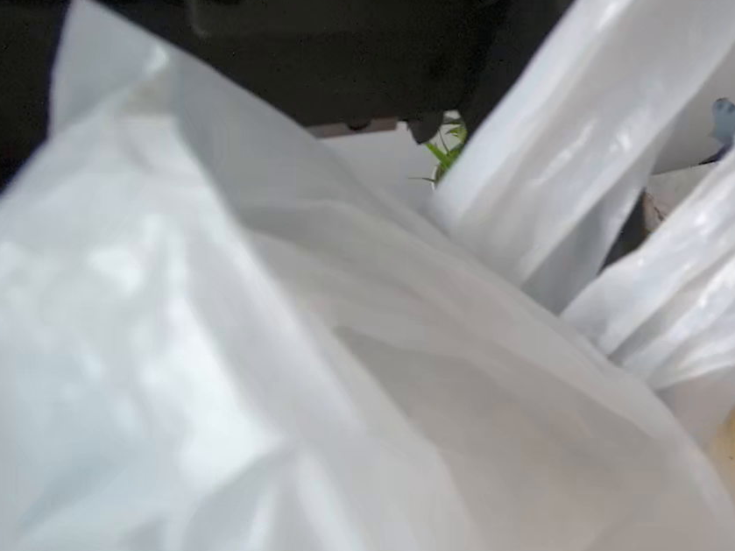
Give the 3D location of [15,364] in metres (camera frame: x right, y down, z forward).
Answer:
(-0.028, 0.008, 0.059)

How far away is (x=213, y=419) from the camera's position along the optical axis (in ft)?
0.164

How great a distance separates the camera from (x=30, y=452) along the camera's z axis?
0.192 ft

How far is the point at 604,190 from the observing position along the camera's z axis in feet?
0.275

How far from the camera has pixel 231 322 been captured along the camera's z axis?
51mm

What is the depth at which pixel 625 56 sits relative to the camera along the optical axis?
78 millimetres

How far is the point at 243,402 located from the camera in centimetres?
4.9

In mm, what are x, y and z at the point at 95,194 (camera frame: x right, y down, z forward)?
(-22, -6, 61)

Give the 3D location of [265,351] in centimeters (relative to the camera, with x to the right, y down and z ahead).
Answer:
(-0.7, 0.6, 5.0)

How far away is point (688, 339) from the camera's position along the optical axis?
75 millimetres

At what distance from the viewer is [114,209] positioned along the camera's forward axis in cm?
5.9

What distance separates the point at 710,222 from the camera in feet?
0.237
